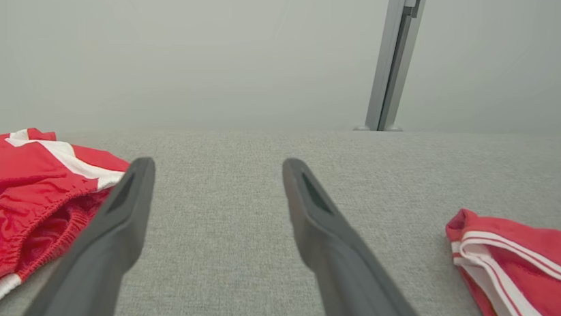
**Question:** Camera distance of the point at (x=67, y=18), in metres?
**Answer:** 0.602

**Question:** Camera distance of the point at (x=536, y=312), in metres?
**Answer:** 0.203

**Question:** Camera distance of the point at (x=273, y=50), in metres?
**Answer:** 0.668

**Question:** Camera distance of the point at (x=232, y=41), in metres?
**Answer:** 0.653

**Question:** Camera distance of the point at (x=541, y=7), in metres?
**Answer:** 0.666

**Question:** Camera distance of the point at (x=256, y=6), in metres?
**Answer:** 0.624

